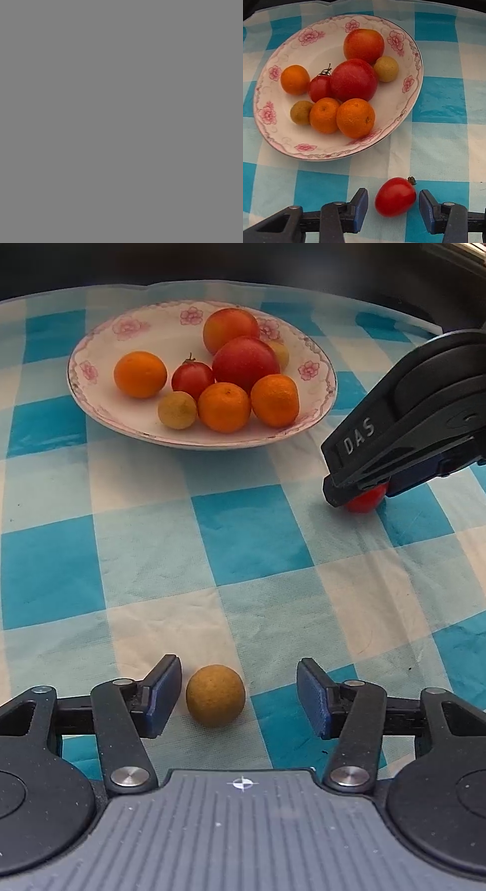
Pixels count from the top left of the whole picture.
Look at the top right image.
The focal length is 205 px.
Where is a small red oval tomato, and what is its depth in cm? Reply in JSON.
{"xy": [395, 196], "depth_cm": 13.6}
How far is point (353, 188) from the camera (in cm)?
18.6
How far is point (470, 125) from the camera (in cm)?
19.5
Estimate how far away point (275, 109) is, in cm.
19.8
